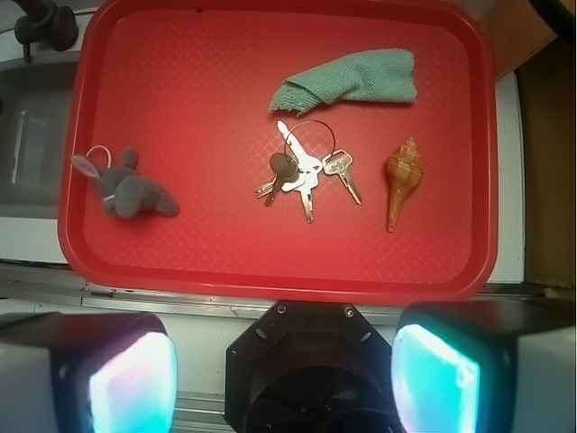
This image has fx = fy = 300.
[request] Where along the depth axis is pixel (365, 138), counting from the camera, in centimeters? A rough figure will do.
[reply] 28
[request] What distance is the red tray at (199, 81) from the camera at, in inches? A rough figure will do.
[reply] 11
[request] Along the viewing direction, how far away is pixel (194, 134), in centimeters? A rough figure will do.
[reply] 29
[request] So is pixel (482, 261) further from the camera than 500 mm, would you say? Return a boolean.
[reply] false
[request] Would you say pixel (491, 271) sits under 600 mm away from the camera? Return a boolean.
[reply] true
